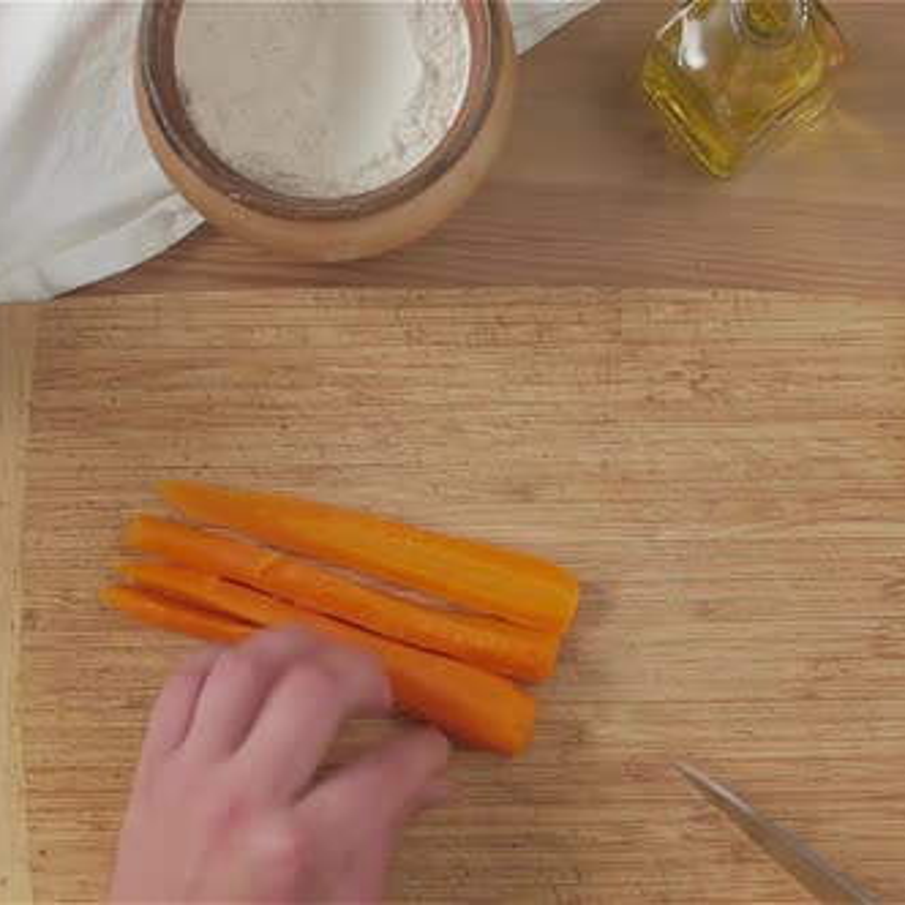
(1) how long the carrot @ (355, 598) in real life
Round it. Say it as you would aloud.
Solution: seven inches
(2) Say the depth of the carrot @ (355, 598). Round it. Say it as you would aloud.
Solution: thirty-five inches
